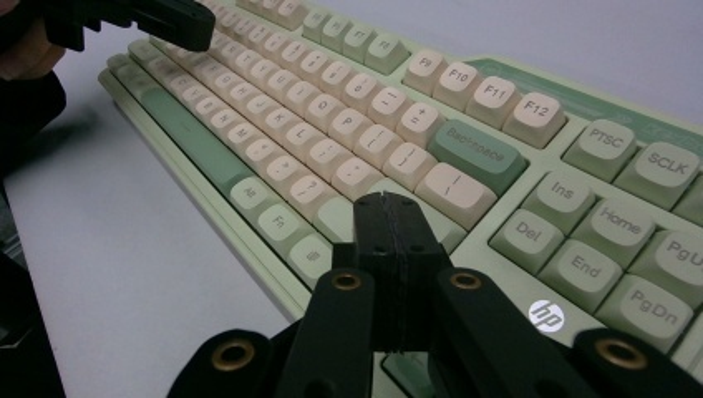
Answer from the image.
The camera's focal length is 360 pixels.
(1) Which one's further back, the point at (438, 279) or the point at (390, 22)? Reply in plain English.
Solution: The point at (390, 22) is the more distant one.
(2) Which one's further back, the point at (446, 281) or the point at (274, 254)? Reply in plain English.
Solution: The point at (274, 254) is the more distant one.
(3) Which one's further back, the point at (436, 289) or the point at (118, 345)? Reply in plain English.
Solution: The point at (118, 345) is the more distant one.
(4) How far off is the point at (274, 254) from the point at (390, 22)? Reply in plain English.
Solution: Somewhere around 20.1 cm.
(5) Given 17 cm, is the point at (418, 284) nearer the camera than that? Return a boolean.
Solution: true
